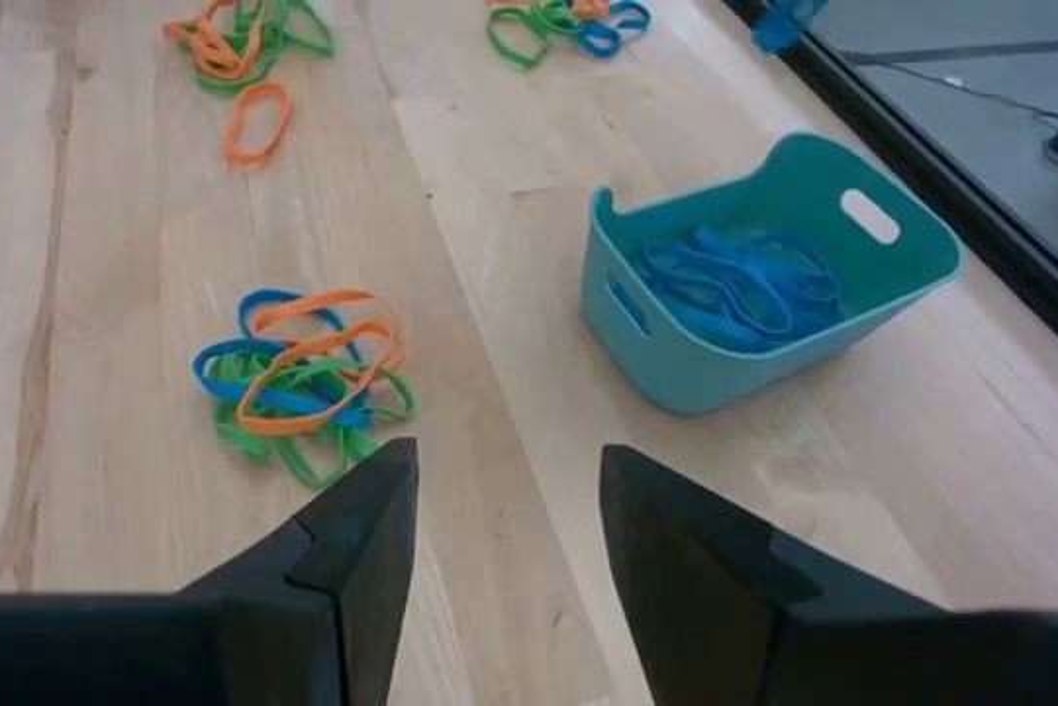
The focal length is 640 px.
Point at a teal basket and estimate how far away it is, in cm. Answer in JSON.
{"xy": [816, 195], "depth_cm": 32.5}
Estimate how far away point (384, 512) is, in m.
0.076
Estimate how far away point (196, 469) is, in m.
0.250
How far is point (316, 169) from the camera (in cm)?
35.6
